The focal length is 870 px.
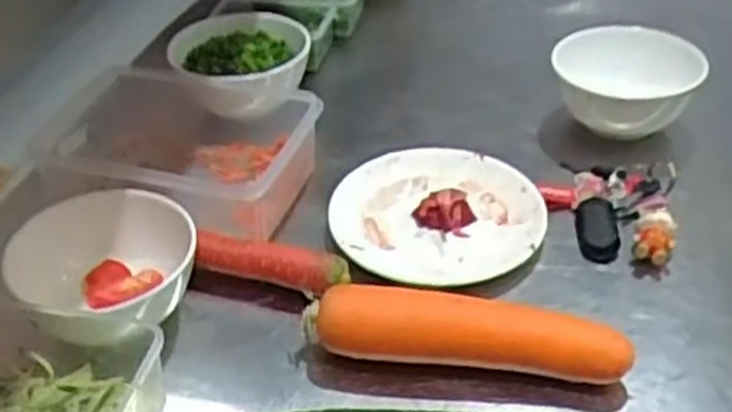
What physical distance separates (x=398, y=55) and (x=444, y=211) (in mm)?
401

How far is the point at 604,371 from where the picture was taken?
0.579 metres

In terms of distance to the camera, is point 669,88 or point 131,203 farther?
point 669,88

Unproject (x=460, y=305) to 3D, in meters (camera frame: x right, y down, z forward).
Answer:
(0.065, 0.068, 0.600)

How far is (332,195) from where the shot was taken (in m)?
0.748

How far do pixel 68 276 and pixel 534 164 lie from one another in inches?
16.52

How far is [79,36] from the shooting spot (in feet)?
3.319

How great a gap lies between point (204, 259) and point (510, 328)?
0.247 metres

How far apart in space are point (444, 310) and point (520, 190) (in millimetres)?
200

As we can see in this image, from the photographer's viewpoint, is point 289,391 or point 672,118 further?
point 672,118

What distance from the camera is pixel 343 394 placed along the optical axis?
0.597 metres

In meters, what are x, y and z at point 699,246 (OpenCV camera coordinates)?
(0.263, 0.032, 0.694)

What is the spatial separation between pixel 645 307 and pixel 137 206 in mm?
398

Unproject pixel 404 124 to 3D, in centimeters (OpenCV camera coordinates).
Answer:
(3.7, -8.1, 86.4)

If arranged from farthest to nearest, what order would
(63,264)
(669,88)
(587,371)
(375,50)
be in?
1. (375,50)
2. (669,88)
3. (63,264)
4. (587,371)

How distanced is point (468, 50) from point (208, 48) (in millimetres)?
323

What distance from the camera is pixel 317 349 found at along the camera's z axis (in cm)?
62.2

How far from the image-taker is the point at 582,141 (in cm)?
84.9

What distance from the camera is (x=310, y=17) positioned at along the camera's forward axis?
1091 mm

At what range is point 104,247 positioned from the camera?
67.3 cm

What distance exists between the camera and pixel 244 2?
1.021 meters

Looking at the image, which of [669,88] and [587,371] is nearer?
[587,371]

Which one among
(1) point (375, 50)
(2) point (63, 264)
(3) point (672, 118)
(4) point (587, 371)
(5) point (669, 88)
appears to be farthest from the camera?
(1) point (375, 50)
